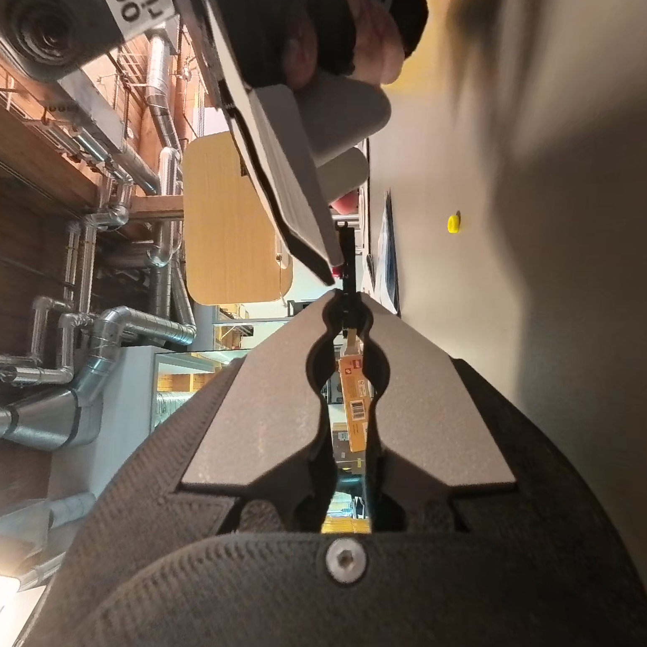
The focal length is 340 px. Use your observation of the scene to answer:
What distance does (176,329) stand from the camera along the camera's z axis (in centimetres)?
359.0

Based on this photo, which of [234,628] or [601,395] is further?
[601,395]

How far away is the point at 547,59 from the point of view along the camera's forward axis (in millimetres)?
86

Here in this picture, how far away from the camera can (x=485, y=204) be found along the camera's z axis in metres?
0.125

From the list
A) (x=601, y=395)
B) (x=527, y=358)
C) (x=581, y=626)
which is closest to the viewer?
(x=581, y=626)

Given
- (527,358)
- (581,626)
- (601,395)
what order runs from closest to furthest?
(581,626), (601,395), (527,358)

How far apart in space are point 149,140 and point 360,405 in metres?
5.254

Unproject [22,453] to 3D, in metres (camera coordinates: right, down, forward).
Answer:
(-2.392, 1.046, 2.916)

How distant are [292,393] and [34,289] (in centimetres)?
394.5

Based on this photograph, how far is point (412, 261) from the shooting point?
257mm

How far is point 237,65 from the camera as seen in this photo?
4.65 inches

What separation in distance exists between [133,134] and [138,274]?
177.3 centimetres

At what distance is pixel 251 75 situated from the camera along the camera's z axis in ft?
0.388

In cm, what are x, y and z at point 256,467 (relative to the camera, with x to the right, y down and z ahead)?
(-1.3, 2.9, 6.8)

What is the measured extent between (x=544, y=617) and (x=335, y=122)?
5.99 inches

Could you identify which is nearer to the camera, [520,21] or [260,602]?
[260,602]

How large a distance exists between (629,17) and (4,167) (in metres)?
3.572

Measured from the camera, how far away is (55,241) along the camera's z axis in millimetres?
3241

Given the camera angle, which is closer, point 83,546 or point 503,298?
point 83,546

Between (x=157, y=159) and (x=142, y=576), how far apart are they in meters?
5.440

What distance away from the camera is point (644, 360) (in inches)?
2.30

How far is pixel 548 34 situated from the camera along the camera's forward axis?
3.36 inches

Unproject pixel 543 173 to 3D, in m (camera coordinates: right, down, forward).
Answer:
(0.061, -0.041, 0.089)
